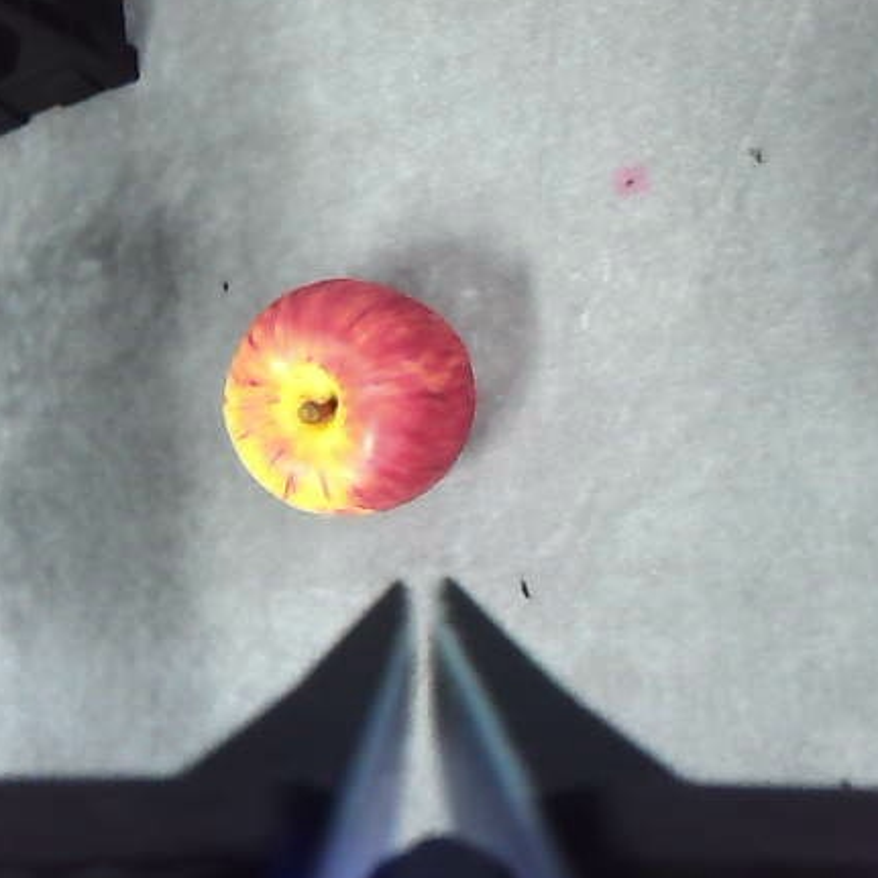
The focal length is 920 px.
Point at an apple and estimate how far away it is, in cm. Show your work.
Location: (351, 381)
Edges: (225, 396), (473, 396)
Size in the image = 473 - 225 = 248 px
True size ≈ 7.5 cm
Depth = focal length × true size / size in the image = 920 × 7.5 / 248 = 27.8 cm
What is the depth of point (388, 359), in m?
0.26
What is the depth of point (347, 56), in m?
0.34
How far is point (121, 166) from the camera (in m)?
0.39
